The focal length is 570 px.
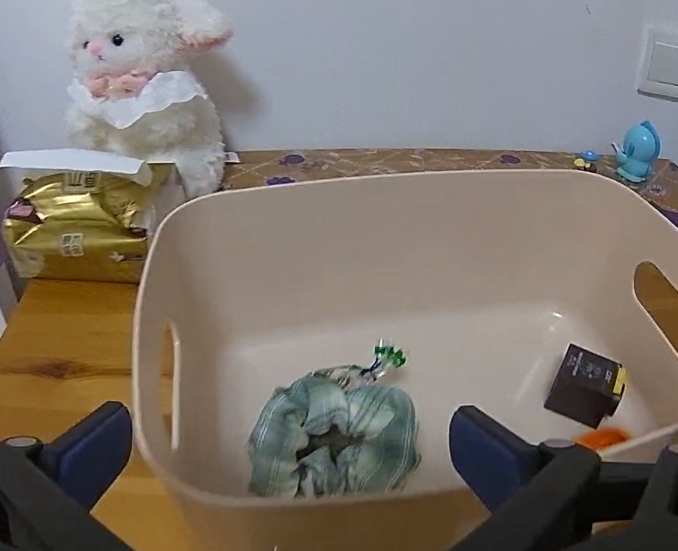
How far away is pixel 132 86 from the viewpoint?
0.444m

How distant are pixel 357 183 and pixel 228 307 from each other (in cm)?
11.1

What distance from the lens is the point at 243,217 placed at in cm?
31.7

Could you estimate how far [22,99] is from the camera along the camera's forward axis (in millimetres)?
542

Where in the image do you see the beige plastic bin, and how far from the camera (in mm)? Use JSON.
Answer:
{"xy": [368, 206], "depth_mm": 331}

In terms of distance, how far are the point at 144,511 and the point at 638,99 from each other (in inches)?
26.48

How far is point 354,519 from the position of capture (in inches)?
6.63

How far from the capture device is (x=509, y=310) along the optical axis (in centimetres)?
39.3

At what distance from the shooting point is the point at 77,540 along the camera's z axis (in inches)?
2.49

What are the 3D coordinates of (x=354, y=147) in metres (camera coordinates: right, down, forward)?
(0.018, -0.142, 0.624)

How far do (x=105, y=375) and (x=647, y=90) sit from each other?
0.657 metres

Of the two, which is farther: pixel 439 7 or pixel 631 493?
pixel 439 7

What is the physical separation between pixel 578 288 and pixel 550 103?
0.319 m

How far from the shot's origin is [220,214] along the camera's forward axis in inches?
12.26

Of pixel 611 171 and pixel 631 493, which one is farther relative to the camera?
pixel 611 171

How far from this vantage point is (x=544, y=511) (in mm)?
75

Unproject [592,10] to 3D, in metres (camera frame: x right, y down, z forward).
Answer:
(0.288, -0.292, 0.538)
